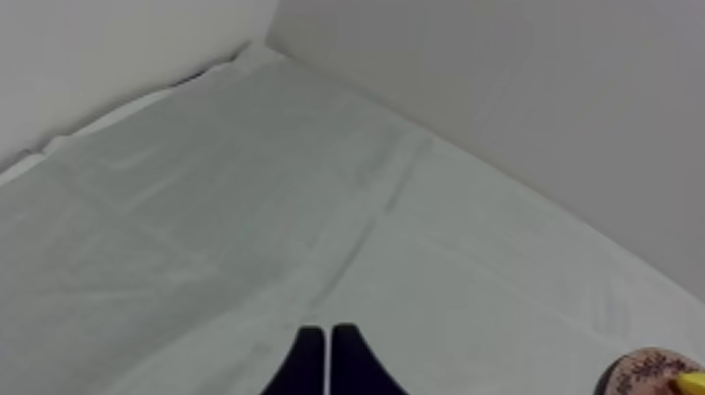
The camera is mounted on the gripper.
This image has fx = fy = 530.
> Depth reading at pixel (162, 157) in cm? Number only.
47.3
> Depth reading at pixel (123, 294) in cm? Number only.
33.6
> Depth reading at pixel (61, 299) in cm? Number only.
31.3
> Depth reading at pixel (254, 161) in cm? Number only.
51.4
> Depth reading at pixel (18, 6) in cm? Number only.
32.9
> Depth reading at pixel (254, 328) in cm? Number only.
35.1
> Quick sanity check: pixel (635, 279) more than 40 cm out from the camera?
Yes.
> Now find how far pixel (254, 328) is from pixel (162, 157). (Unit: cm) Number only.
21.0
